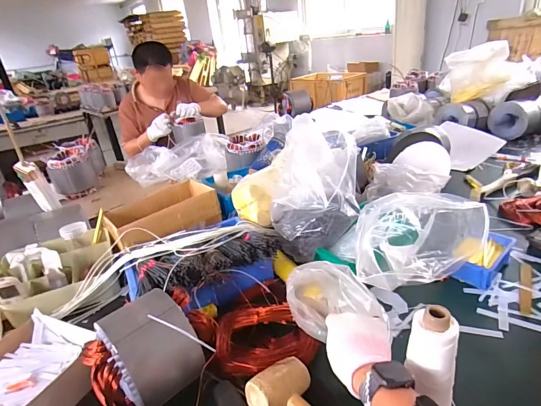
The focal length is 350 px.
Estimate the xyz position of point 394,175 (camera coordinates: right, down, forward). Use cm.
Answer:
(35.8, -7.8, 101.6)

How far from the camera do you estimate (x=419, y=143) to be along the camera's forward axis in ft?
3.809

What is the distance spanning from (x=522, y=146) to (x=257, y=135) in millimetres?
1118

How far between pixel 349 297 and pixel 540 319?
34.3 cm

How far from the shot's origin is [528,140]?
154.4 centimetres

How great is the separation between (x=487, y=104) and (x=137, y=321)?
5.758 ft

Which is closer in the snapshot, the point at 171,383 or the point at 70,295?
the point at 171,383

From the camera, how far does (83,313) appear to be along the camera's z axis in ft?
2.570

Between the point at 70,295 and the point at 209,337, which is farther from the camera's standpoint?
the point at 70,295

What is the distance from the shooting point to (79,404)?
58.3 centimetres

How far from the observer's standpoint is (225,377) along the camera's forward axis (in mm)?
571

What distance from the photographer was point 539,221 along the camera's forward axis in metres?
0.896

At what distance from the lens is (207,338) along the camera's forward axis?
549 millimetres

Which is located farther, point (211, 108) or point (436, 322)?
point (211, 108)

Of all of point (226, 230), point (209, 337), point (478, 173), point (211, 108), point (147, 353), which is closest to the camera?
point (147, 353)

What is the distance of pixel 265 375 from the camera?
510 millimetres

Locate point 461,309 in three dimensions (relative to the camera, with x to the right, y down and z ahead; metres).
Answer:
(0.370, 0.206, 0.682)

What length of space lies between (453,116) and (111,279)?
1.526m

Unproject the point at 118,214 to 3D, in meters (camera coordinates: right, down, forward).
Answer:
(-0.410, 0.032, 0.947)

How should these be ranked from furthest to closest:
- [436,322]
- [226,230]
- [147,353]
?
[226,230], [147,353], [436,322]

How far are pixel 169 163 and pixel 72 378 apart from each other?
904 millimetres

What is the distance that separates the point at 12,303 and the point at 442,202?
88.7cm

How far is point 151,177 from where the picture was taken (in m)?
1.403
